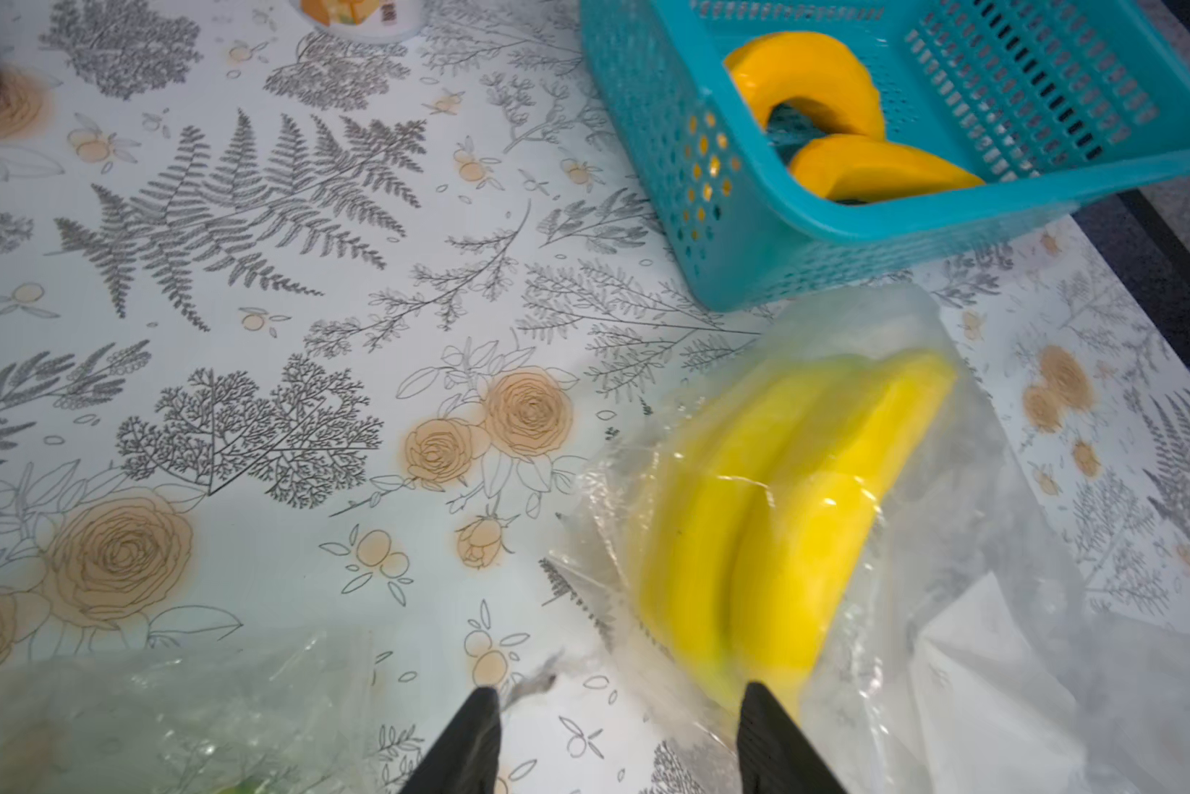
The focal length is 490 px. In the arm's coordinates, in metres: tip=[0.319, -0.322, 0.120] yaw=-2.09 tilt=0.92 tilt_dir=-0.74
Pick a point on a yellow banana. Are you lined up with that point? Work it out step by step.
Yellow banana: at (843, 167)
Where the gripper would land if lowered vertically: (539, 687)
Gap right in the picture: about 0.151 m
Gap up in the picture: about 0.249 m
Picture right, in the arm's axes = (cos(yaw), sin(yaw)) = (cos(-2.09), sin(-2.09)) = (-0.496, -0.868)
Picture up, in the arm's axes = (-sin(yaw), cos(yaw)) = (0.868, -0.496)
Move = gap right * picture right + gap up * picture up = 0.151 * (-0.496, -0.868) + 0.249 * (0.868, -0.496) = (0.141, -0.255) m
New position = tip + move = (0.319, -0.322) + (0.141, -0.255) = (0.460, -0.577) m
Length of the move = sqrt(0.141^2 + (-0.255)^2) = 0.291 m
Lined up (within 0.02 m)? 0.291 >= 0.02, so no
